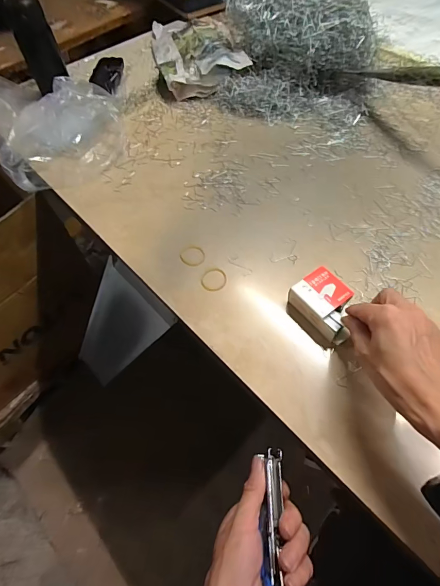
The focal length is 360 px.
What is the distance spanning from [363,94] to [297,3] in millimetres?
193

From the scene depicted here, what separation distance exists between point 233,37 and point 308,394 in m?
0.73

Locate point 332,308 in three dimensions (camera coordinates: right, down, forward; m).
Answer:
(0.125, 0.017, 0.391)

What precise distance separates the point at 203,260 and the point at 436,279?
0.962 ft

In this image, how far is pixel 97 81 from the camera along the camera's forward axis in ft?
2.30

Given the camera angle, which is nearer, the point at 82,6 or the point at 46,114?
the point at 46,114

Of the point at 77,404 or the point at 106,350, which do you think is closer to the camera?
the point at 106,350

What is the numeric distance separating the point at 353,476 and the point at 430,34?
909mm

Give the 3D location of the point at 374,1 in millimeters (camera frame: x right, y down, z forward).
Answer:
(388, -736, 862)

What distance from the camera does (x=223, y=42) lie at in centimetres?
70.9

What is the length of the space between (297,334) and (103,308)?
27.2 cm

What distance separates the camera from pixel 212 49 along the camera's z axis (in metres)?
0.69

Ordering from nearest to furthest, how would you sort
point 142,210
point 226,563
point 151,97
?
point 226,563, point 142,210, point 151,97

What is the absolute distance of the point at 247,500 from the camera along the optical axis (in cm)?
30.3

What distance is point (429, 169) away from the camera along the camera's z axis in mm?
537

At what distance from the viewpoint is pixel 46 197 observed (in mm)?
647

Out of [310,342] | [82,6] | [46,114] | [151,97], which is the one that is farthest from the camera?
[82,6]

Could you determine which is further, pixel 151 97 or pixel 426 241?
pixel 151 97

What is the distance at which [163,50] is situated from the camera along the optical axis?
0.76 m

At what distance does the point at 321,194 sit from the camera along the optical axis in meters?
0.52

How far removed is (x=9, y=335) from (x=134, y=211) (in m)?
0.43

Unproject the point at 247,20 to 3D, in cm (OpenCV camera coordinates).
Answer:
(5.1, -50.5, 64.1)

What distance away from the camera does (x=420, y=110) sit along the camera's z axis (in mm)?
611
